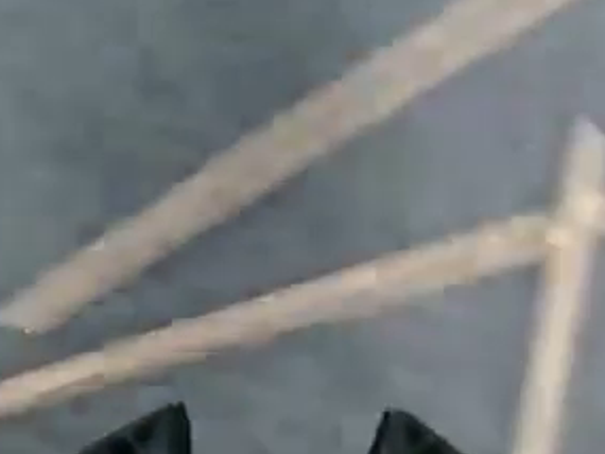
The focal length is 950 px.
What is the depth value of the surface at (234,289)? Use centimetres.
24.8 centimeters
How much is the distance from the surface at (542,306) to the surface at (143,351)? Use centimetres.
10.3 centimeters
Need depth of the surface at (221,302) from the camera. Use centimetres.
24.7 centimeters
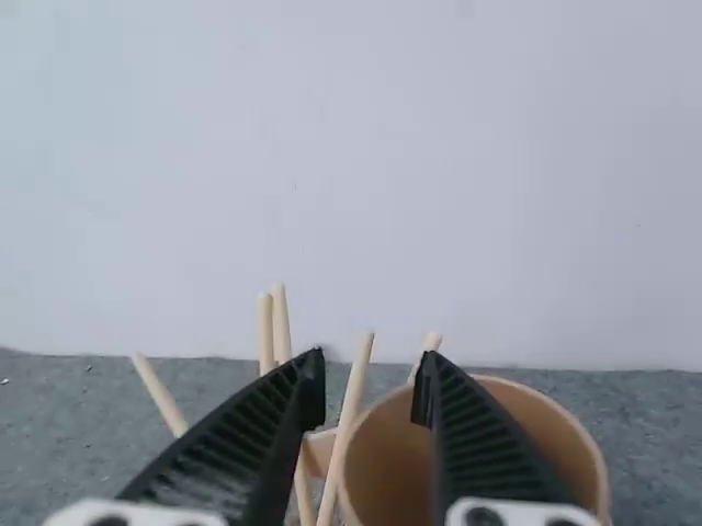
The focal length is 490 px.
What is the depth value of the surface at (56,458)? Use centimetres.
45.0 centimeters
How much is the distance from the surface at (383,178) to the surface at (456,94)? Use centimetres.
8.4 centimeters
Need depth of the surface at (579,327) from the camera. Use centimetres.
42.5 centimeters
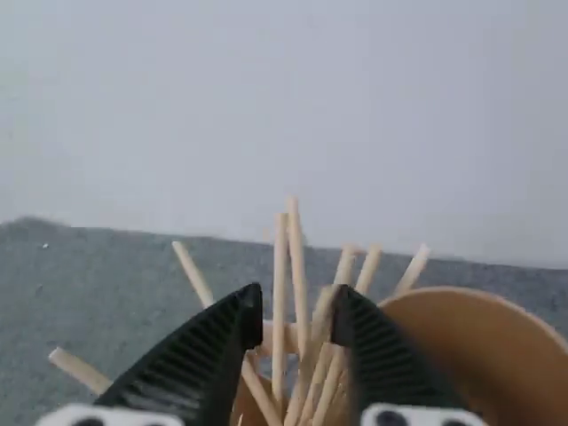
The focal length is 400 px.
What is the depth value of the surface at (521,96)? Use centimetres.
33.0 centimeters
How much is the distance from the surface at (521,96) to the surface at (121,74)? Use centimetres.
38.4 centimeters
Need depth of the surface at (445,280) from the camera. Use centimetres.
39.9 centimeters
